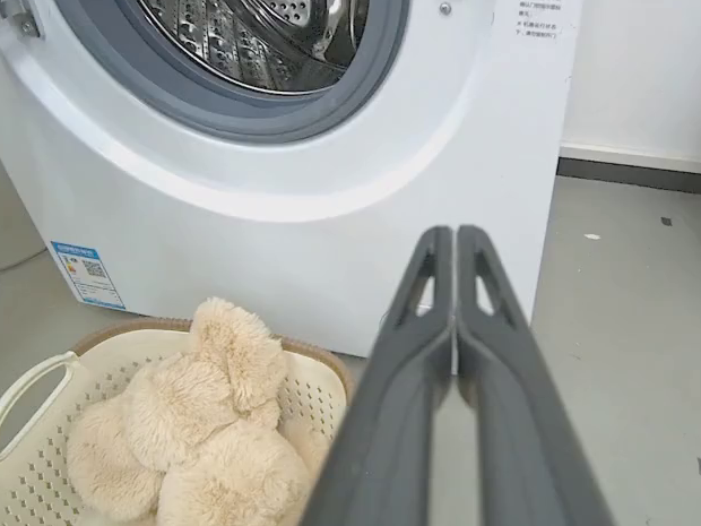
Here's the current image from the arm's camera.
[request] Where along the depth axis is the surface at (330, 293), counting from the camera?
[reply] The surface at (330, 293) sits about 25.1 in away.
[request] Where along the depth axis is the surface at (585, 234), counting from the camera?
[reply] The surface at (585, 234) sits about 34.3 in away.
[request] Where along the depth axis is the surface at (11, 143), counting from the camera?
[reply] The surface at (11, 143) sits about 25.6 in away.
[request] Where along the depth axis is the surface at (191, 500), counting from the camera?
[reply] The surface at (191, 500) sits about 20.2 in away.
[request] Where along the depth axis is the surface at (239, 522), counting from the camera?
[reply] The surface at (239, 522) sits about 19.8 in away.
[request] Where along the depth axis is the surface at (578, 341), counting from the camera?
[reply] The surface at (578, 341) sits about 28.3 in away.
